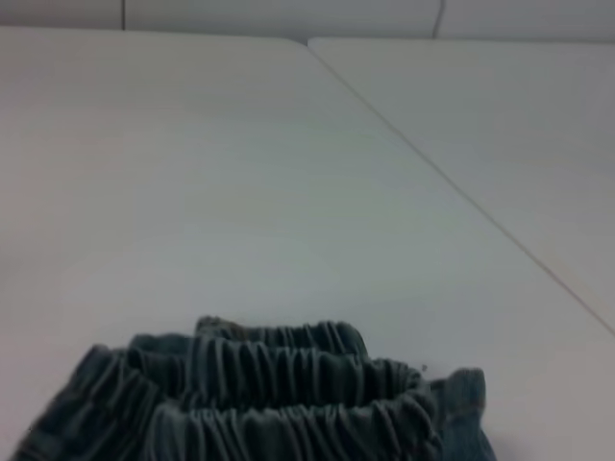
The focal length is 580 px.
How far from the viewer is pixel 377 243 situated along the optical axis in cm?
38.7

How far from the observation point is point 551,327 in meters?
0.35

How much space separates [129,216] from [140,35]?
30.7cm

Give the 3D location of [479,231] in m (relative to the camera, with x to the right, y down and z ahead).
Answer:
(0.120, 0.000, 0.424)

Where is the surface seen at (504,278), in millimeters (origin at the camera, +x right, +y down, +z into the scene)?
(125, 30, 385)

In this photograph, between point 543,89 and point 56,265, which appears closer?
point 56,265

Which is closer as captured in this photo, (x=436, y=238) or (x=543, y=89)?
(x=436, y=238)

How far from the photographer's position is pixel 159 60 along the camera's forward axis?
1.818ft

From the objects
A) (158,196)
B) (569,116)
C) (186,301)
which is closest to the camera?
(186,301)

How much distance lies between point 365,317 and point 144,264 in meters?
0.13

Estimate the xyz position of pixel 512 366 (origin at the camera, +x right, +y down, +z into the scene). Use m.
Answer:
(0.109, 0.074, 0.322)

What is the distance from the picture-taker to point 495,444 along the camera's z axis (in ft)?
0.91

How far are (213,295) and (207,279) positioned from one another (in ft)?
0.04

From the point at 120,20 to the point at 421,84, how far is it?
32.1 cm

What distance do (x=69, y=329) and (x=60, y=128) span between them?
0.648 ft

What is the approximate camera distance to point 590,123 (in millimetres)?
639

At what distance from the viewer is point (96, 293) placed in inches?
11.99

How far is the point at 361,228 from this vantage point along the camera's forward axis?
1.306 feet

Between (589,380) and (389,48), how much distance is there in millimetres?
492

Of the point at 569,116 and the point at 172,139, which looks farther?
the point at 569,116

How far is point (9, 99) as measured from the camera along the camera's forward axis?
44.2 centimetres

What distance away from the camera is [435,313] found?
34.3 centimetres

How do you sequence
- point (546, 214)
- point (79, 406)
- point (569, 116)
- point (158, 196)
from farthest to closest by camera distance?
1. point (569, 116)
2. point (546, 214)
3. point (158, 196)
4. point (79, 406)
